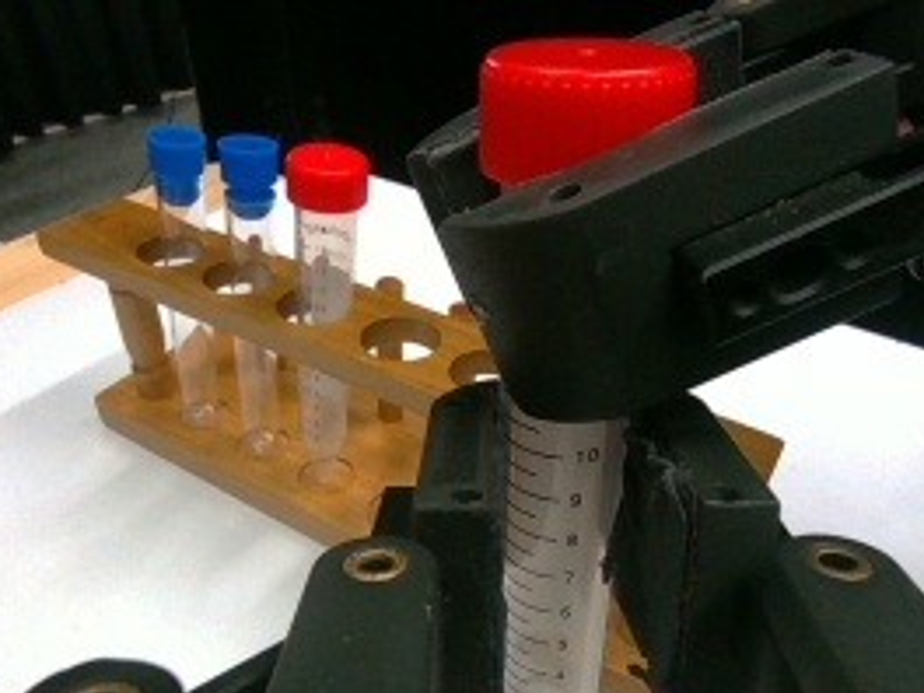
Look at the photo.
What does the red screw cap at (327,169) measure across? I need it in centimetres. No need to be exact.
2 cm
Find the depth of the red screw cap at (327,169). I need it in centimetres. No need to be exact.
19 cm
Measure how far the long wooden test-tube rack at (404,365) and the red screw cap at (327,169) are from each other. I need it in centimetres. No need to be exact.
5 cm
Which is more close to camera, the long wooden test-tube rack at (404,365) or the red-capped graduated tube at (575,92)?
the red-capped graduated tube
